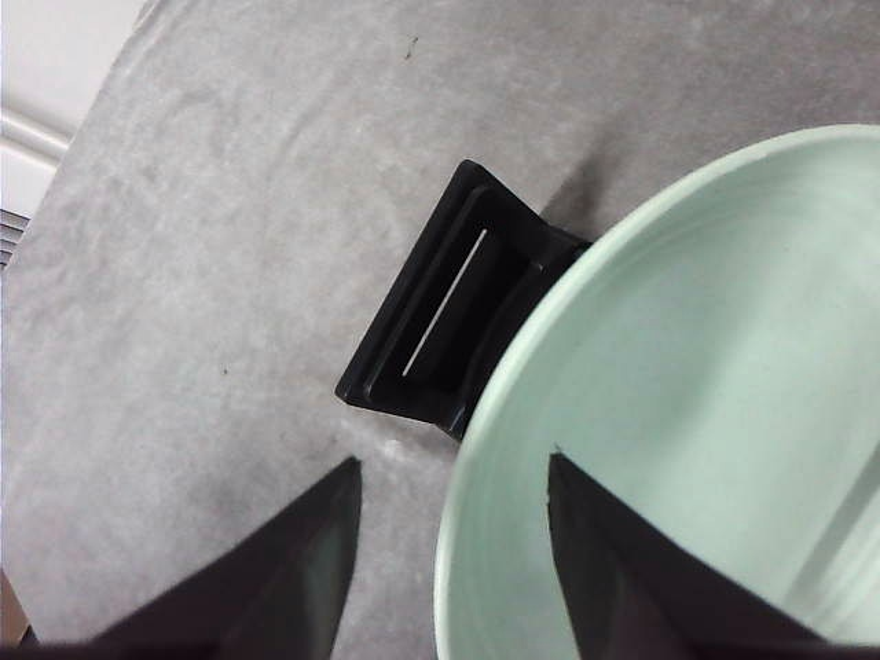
You point straight at the green plate near x=697, y=363 after moving 7 cm to the right and 0 cm up.
The gripper's remaining advance to be level with the green plate near x=697, y=363 is 5 cm.
